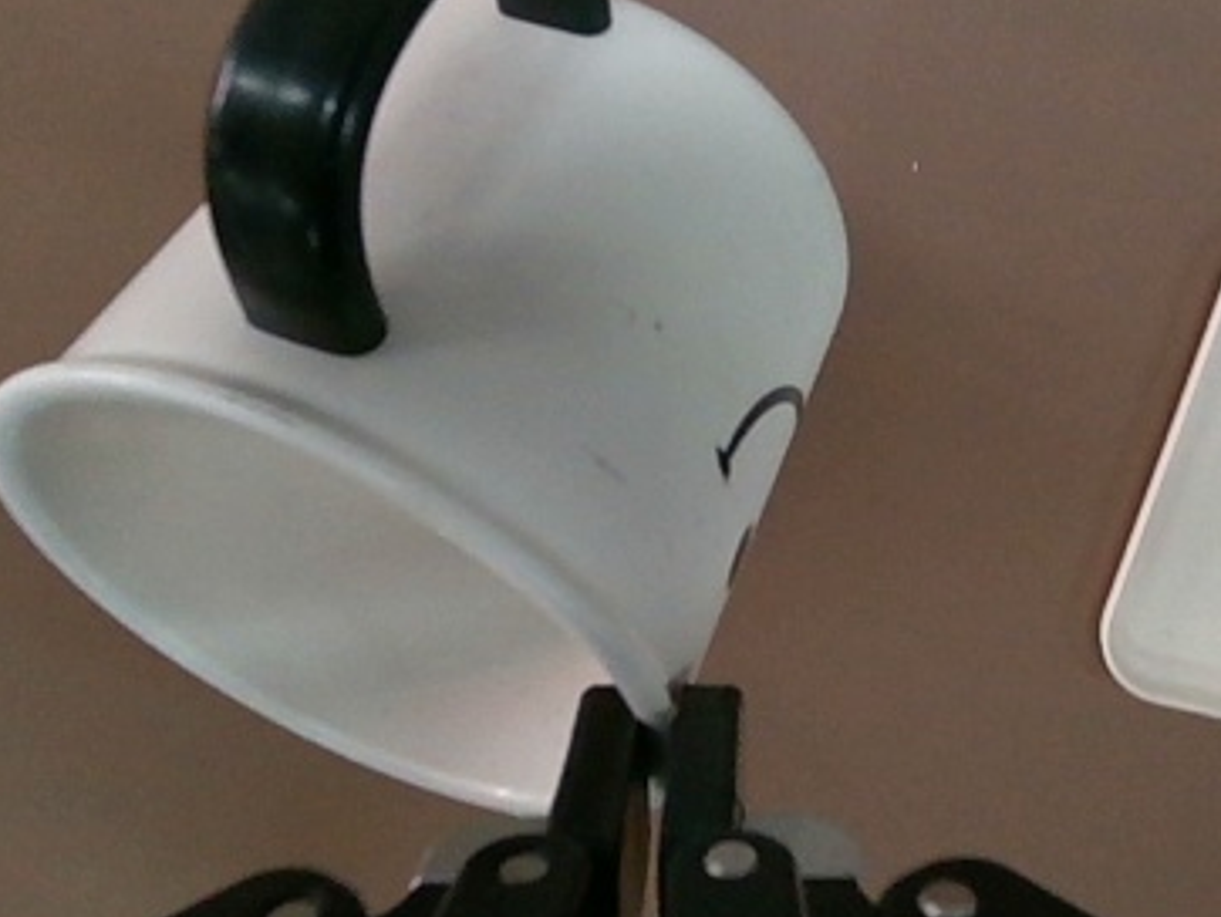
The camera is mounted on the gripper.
**Question:** What does the white cup measure lengthwise (centimetres)? Round it.
**Answer:** 11

